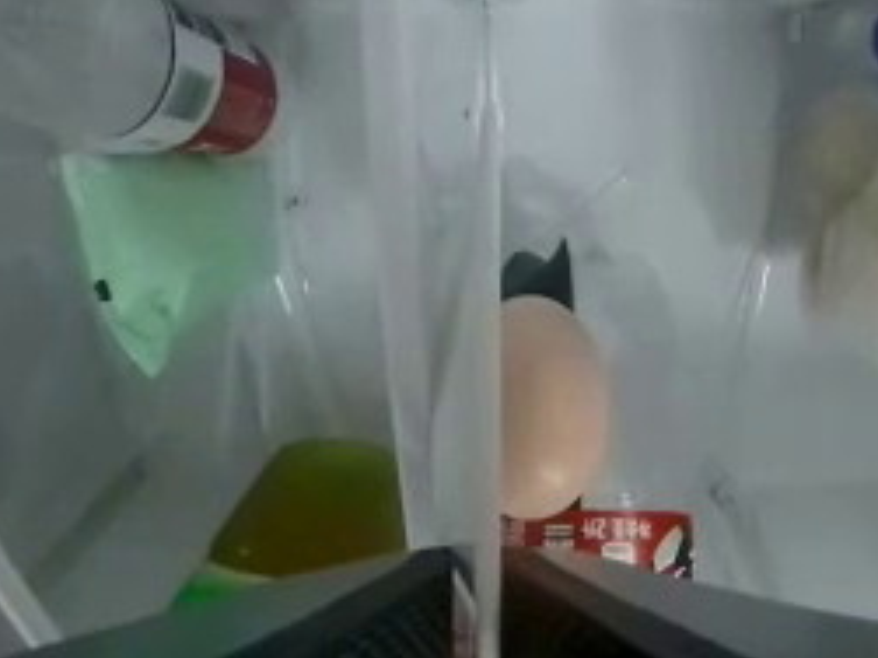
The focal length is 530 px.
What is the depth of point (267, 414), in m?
0.39
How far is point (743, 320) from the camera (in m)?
0.38
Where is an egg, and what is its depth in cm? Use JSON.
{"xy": [550, 365], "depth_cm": 13.6}
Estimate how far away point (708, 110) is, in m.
0.33
